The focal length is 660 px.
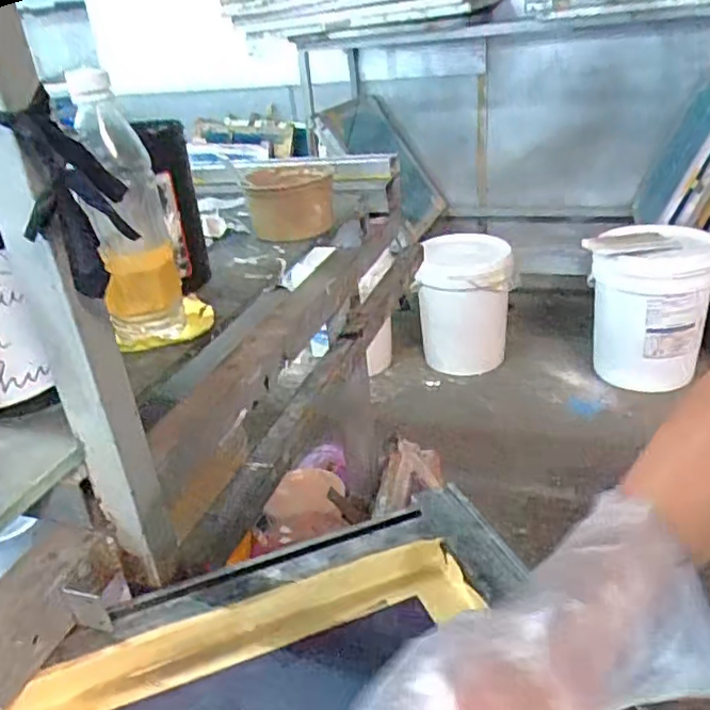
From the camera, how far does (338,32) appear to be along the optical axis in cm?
194.2

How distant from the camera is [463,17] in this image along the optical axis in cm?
189.5

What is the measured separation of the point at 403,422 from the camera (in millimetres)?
2009

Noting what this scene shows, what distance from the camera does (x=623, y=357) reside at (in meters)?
1.95

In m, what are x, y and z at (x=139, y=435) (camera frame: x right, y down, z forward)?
(-0.135, 0.050, 0.409)

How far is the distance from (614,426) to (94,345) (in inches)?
76.29

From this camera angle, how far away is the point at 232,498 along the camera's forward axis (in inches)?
22.21

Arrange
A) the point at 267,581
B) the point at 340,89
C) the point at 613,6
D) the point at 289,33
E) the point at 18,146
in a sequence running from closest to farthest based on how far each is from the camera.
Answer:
the point at 18,146 < the point at 267,581 < the point at 613,6 < the point at 289,33 < the point at 340,89

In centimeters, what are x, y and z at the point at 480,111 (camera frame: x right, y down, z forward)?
(50.0, -97.2, 261.8)

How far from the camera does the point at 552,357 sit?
2.25m

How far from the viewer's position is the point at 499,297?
6.575 feet

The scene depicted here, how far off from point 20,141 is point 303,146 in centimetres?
237.2

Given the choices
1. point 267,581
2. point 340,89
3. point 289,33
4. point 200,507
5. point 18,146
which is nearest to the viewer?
point 18,146

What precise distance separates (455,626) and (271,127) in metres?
2.69

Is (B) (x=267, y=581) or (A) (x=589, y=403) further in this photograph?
(A) (x=589, y=403)

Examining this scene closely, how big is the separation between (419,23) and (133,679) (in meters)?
1.91

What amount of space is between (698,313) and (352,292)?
1437mm

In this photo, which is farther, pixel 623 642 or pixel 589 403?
pixel 589 403

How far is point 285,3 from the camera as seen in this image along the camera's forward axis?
183.9cm

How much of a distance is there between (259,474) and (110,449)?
205 millimetres

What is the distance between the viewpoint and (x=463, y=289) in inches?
77.91

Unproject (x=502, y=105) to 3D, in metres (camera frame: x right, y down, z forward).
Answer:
(0.576, -0.975, 2.559)

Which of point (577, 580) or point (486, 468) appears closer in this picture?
point (577, 580)
